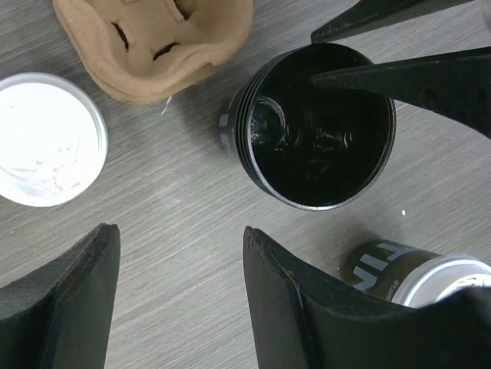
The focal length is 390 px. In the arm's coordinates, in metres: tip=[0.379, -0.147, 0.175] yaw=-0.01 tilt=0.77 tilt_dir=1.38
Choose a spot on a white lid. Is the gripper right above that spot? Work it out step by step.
White lid: at (36, 133)
Going straight down, the gripper lands at: (147, 183)
Offset right in the picture ≈ -0.075 m
Offset up in the picture ≈ 0.038 m
Picture right, in the arm's axes = (cos(yaw), sin(yaw)) = (cos(-0.01), sin(-0.01)) = (1.000, -0.010)
Picture up, in the arm's axes = (-sin(yaw), cos(yaw)) = (0.010, 1.000)
Move = offset right · picture right + offset up · picture up = -0.075 · (1.000, -0.010) + 0.038 · (0.010, 1.000) = (-0.075, 0.039) m
Goal = tip + move = (0.379, -0.147) + (-0.075, 0.039) = (0.304, -0.108) m
Length of the move = √((-0.075)² + 0.039²) = 0.085 m
Lined up (within 0.02 m)? 0.085 ≥ 0.02, so no
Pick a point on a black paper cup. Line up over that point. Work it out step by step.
Black paper cup: at (313, 144)
Going straight down, the gripper lands at: (147, 183)
Offset right in the picture ≈ 0.105 m
Offset up in the picture ≈ 0.032 m
Picture right, in the arm's axes = (cos(yaw), sin(yaw)) = (cos(-0.01), sin(-0.01)) = (1.000, -0.010)
Picture up, in the arm's axes = (-sin(yaw), cos(yaw)) = (0.010, 1.000)
Move = offset right · picture right + offset up · picture up = 0.105 · (1.000, -0.010) + 0.032 · (0.010, 1.000) = (0.105, 0.031) m
Goal = tip + move = (0.379, -0.147) + (0.105, 0.031) = (0.484, -0.116) m
Length of the move = √(0.105² + 0.031²) = 0.109 m
Lined up to begin with (within 0.02 m)? 0.109 ≥ 0.02, so no
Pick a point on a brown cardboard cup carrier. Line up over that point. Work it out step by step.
Brown cardboard cup carrier: at (154, 19)
Going straight down, the gripper lands at: (147, 183)
Offset right in the picture ≈ 0.003 m
Offset up in the picture ≈ 0.115 m
Picture right, in the arm's axes = (cos(yaw), sin(yaw)) = (cos(-0.01), sin(-0.01)) = (1.000, -0.010)
Picture up, in the arm's axes = (-sin(yaw), cos(yaw)) = (0.010, 1.000)
Move = offset right · picture right + offset up · picture up = 0.003 · (1.000, -0.010) + 0.115 · (0.010, 1.000) = (0.004, 0.115) m
Goal = tip + move = (0.379, -0.147) + (0.004, 0.115) = (0.383, -0.032) m
Length of the move = √(0.004² + 0.115²) = 0.115 m
Lined up to begin with (within 0.02 m)? 0.115 ≥ 0.02, so no
